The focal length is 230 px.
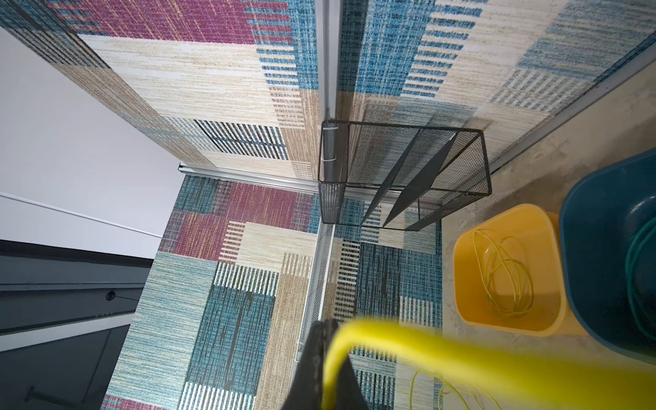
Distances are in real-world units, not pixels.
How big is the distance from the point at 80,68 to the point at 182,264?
1.803ft

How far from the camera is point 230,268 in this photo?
0.774 meters

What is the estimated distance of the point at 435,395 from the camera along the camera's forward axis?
662mm

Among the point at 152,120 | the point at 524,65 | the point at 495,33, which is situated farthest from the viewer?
the point at 152,120

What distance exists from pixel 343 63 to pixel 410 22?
0.363ft

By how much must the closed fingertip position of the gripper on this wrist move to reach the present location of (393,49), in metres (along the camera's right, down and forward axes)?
(0.106, -0.269, 0.258)

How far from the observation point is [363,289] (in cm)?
75.1

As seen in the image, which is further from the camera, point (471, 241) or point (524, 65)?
point (471, 241)

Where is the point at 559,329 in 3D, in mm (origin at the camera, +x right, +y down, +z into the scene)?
(270, 137, 265)

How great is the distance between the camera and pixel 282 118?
1.726ft

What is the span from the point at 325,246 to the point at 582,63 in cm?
61.4

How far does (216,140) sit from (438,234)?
0.766 meters

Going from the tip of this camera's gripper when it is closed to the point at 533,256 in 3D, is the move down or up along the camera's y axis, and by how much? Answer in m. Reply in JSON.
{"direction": "down", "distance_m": 0.032}

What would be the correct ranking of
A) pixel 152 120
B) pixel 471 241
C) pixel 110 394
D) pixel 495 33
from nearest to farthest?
pixel 495 33 < pixel 471 241 < pixel 152 120 < pixel 110 394

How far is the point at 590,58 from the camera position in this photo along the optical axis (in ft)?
1.021

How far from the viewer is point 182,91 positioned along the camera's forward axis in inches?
19.01

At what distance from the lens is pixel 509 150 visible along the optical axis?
0.486 m

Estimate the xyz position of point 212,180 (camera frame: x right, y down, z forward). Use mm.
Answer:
(-423, -76, 872)

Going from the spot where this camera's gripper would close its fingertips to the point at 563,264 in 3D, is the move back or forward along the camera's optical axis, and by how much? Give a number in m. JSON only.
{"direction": "forward", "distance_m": 0.170}

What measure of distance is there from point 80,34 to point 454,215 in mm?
879

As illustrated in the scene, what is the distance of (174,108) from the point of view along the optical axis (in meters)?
0.539

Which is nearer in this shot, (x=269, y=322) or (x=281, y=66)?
(x=281, y=66)

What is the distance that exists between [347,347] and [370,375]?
30.32 inches

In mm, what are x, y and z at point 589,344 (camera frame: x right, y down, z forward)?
(330, 166, 287)

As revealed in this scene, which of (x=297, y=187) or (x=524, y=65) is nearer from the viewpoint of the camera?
(x=524, y=65)

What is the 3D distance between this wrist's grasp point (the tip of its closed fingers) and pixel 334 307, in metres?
0.694

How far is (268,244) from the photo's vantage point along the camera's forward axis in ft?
2.626
